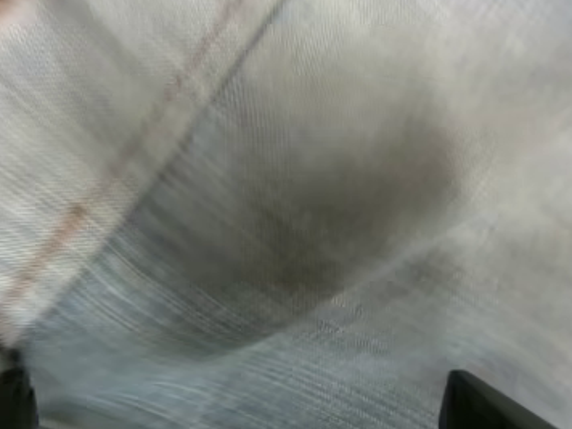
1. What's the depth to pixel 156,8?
0.091 meters
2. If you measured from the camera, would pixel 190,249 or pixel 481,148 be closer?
Pixel 190,249
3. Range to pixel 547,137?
0.137 meters
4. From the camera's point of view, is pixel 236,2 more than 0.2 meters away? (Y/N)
N
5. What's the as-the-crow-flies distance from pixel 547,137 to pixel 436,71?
0.040 meters
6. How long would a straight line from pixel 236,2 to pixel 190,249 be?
0.050 meters
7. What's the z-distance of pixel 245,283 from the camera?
0.116 meters
